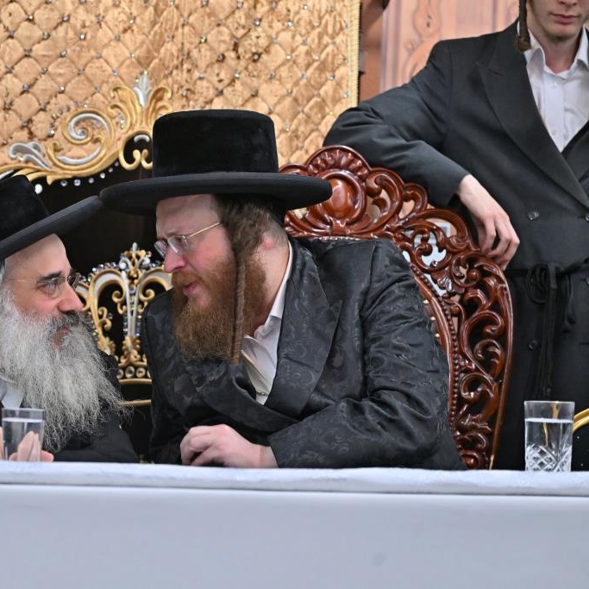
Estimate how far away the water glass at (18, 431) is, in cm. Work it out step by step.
Endpoints: (8, 408), (8, 459)
Actual span ~ 8.0 cm
Span in the image = 459 - 408 = 51 px
Focal length ~ 2930 px
Depth = focal length * actual span / span in the image = 2930 * 8.0 / 51 = 459.6 cm
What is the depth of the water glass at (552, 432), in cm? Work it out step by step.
Endpoints: (549, 400), (549, 471)
Actual span ~ 10.7 cm
Span in the image = 471 - 400 = 71 px
Depth = focal length * actual span / span in the image = 2930 * 10.7 / 71 = 441.6 cm
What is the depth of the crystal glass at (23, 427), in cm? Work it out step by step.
Endpoints: (8, 408), (8, 459)
Actual span ~ 8.0 cm
Span in the image = 459 - 408 = 51 px
Depth = focal length * actual span / span in the image = 2930 * 8.0 / 51 = 459.6 cm
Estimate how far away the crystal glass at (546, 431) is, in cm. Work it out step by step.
Endpoints: (549, 400), (549, 472)
Actual span ~ 10.7 cm
Span in the image = 472 - 400 = 72 px
Depth = focal length * actual span / span in the image = 2930 * 10.7 / 72 = 435.4 cm
